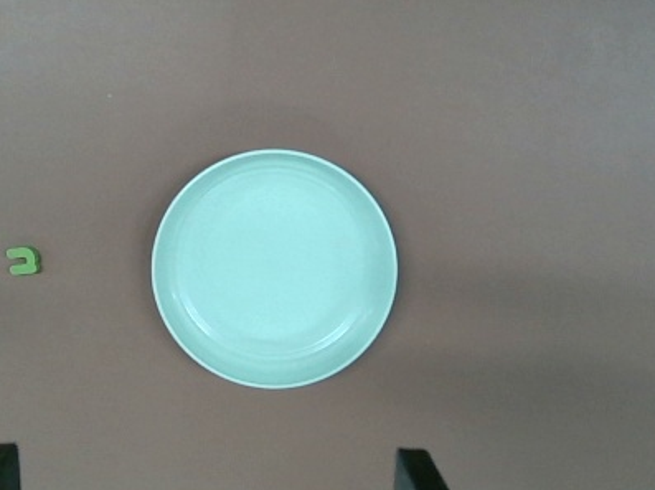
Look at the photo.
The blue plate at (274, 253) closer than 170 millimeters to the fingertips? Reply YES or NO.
NO

